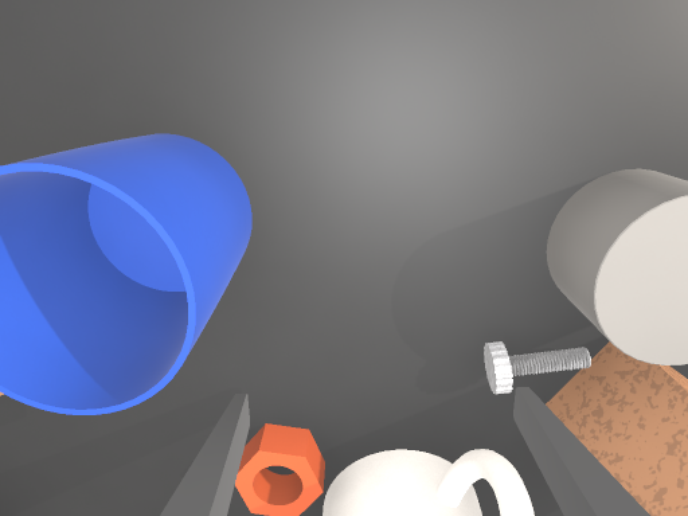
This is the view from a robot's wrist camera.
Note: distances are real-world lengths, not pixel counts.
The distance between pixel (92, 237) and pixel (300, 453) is 11 centimeters.
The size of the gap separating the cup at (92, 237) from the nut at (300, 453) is 7 centimeters.
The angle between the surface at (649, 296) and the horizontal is 0°.
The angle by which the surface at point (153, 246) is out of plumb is 90°.
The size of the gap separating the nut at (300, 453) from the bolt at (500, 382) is 8 centimeters.
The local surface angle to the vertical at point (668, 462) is 0°.
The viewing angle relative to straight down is 19°.
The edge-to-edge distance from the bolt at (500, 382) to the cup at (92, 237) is 10 centimeters.
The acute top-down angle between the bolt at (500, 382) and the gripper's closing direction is 7°.
